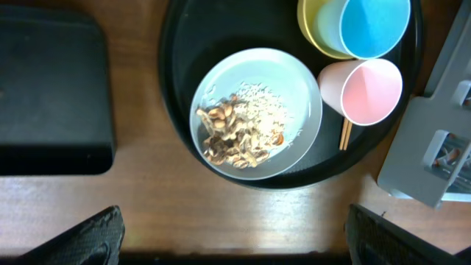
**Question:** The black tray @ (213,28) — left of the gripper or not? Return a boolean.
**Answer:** True

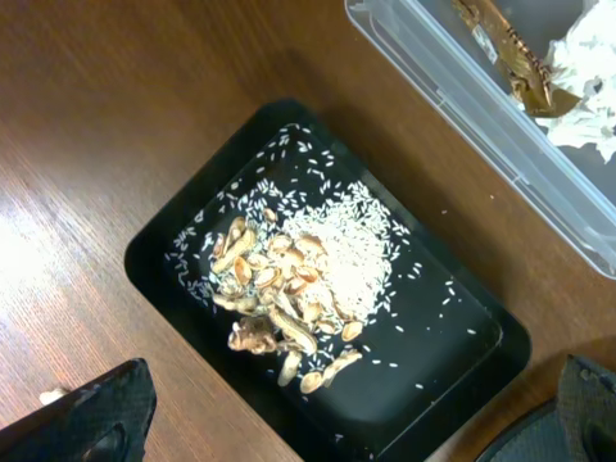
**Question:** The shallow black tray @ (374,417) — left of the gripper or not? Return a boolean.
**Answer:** False

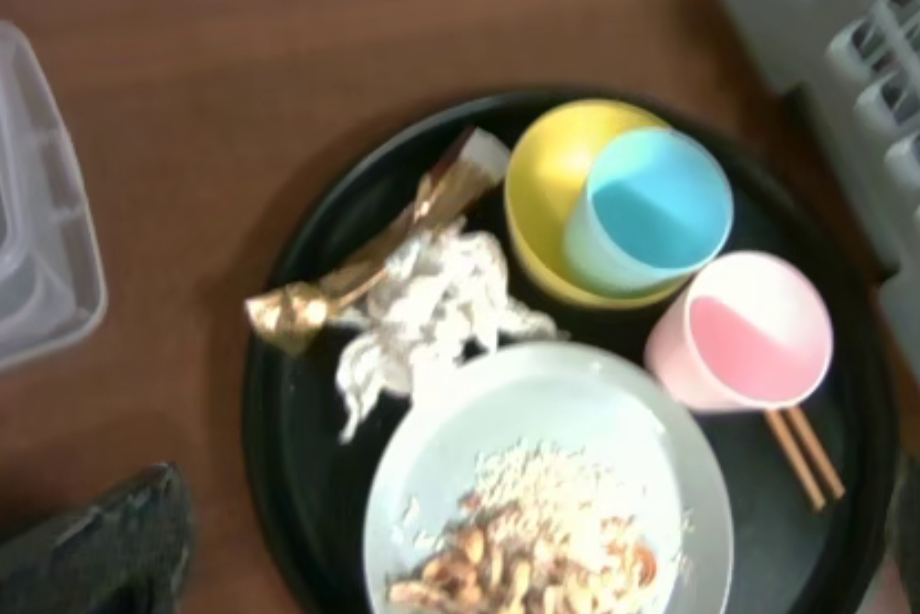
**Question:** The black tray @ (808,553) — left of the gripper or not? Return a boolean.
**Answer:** False

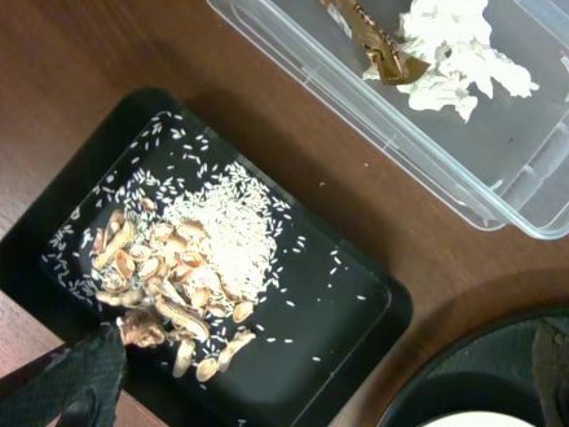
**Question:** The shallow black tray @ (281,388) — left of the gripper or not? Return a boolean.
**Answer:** True

